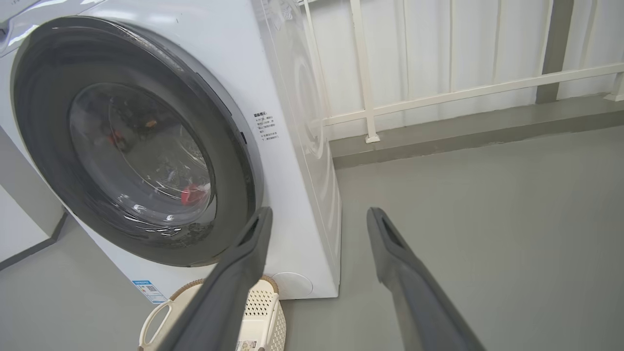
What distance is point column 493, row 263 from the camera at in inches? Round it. 24
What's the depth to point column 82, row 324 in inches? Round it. 31
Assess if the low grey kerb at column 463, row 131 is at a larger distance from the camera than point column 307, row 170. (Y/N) Y.
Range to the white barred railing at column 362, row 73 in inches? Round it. 47
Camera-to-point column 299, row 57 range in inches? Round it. 22
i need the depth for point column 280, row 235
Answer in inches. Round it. 21
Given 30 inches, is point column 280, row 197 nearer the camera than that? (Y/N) Y.
